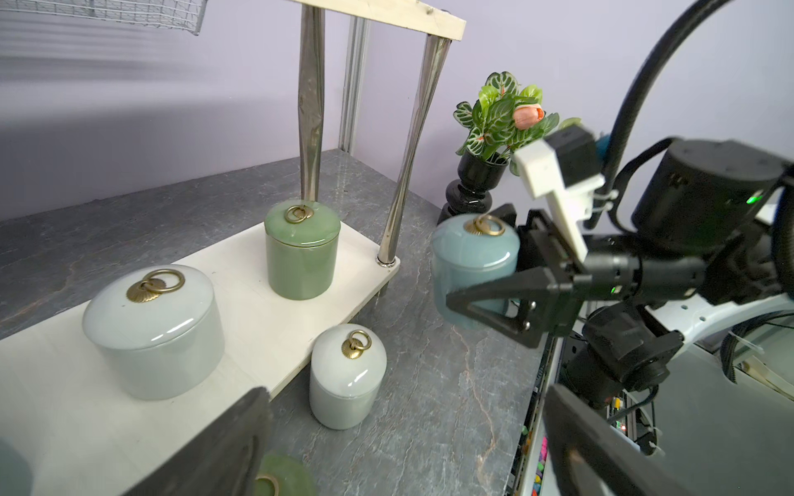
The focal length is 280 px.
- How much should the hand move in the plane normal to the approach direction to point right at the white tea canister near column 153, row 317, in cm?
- Left 17.2 centimeters, then down 4.1 centimeters
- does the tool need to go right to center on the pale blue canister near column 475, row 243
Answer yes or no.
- Yes
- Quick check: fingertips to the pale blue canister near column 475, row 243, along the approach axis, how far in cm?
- Approx. 13.0 centimeters
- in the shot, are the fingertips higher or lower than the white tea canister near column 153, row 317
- Lower
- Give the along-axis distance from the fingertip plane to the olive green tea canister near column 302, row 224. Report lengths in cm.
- Approx. 21.1 centimeters
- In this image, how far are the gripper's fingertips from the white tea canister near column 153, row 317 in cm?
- Approx. 19.8 centimeters
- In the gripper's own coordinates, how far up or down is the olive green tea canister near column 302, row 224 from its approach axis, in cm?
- Down 2.7 centimeters
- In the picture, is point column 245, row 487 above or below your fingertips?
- Below
